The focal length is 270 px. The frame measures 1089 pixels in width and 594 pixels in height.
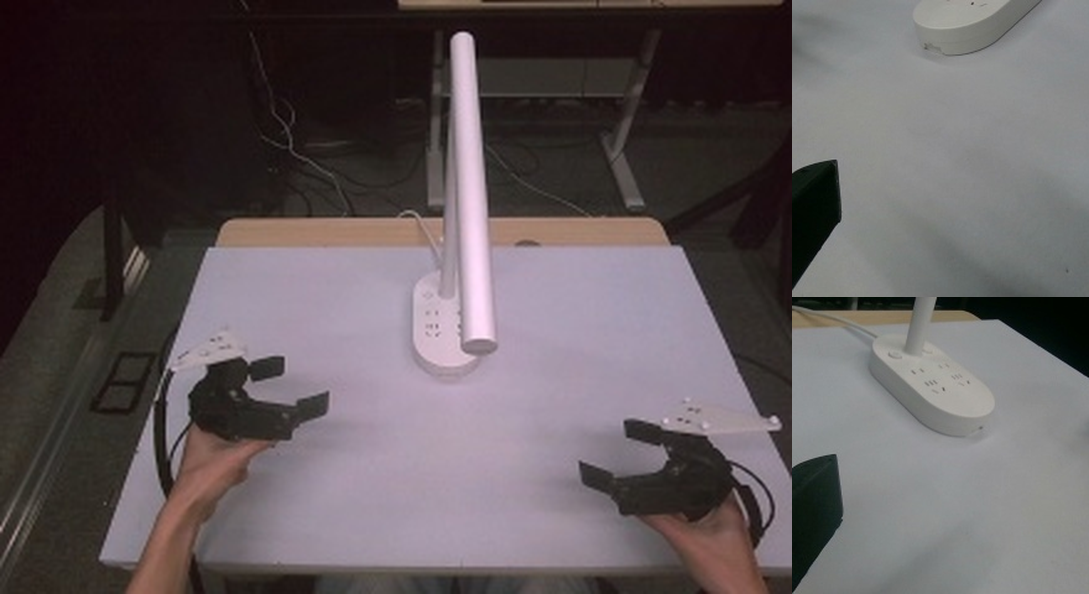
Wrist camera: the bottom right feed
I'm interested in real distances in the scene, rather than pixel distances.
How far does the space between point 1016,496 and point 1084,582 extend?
0.292ft

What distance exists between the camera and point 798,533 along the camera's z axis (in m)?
0.066

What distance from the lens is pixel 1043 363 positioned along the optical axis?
0.544m

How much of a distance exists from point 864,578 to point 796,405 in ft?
0.582

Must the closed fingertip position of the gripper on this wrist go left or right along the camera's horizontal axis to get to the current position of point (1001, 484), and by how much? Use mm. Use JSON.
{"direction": "right", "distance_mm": 49}

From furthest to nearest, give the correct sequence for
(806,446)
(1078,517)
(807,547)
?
1. (1078,517)
2. (806,446)
3. (807,547)

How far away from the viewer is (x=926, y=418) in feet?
0.944

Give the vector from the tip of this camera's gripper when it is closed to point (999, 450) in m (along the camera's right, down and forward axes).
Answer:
(0.055, -0.001, 0.192)

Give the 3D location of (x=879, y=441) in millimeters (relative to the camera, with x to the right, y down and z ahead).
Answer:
(-59, -4, 260)

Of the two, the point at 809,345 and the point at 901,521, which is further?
the point at 809,345

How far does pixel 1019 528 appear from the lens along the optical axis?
9.31 inches

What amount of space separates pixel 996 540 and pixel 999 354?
1.253 ft

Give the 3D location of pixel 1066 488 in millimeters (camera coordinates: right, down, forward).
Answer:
(140, 48, 295)

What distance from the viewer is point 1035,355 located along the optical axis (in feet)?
1.822

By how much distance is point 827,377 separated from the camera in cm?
30.5

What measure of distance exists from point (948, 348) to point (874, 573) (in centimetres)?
37.6

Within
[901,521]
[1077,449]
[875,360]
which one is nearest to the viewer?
[901,521]

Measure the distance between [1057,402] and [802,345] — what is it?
38.0 centimetres

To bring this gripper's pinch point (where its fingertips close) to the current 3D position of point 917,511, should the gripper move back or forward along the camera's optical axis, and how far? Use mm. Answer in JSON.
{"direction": "forward", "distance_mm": 106}

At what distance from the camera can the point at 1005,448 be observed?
312 mm

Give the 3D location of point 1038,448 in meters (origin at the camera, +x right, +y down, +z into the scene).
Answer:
(0.123, 0.004, 0.332)

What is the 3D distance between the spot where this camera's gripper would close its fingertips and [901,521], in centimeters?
11.6

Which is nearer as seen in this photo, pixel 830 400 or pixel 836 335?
pixel 830 400

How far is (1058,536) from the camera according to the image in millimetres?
244

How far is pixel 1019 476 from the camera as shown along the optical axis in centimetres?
28.6

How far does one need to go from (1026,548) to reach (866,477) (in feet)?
0.485

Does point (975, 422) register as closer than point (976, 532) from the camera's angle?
No
